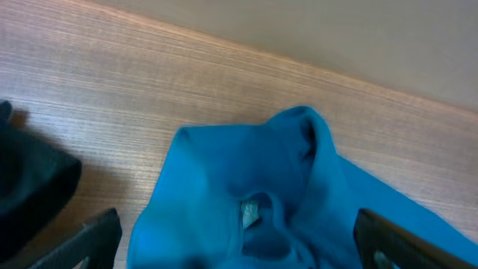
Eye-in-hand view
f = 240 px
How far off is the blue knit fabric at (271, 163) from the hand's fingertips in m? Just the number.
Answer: 0.129
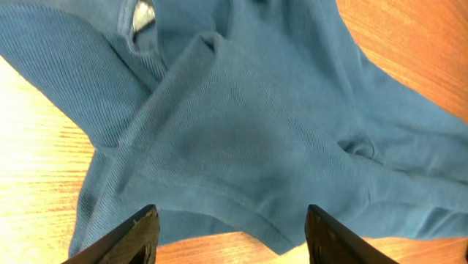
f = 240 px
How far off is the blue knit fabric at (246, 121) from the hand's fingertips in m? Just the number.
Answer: 0.079
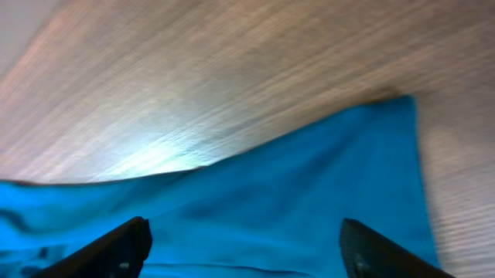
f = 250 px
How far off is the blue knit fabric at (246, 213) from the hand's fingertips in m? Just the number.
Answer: 0.134
